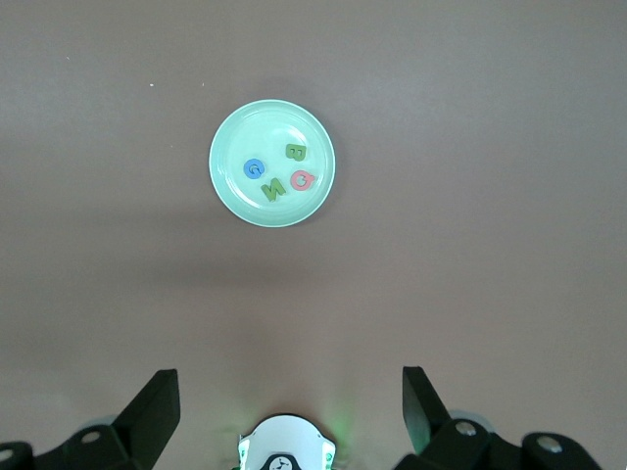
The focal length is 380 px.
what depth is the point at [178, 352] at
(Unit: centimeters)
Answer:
about 70.1 cm
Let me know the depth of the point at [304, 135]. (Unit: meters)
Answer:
about 0.602 m
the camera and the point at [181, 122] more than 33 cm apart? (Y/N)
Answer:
Y
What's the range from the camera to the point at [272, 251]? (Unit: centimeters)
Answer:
about 65.2 cm
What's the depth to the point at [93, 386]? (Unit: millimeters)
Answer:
about 723 mm
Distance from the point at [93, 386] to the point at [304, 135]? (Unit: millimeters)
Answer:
about 620 mm
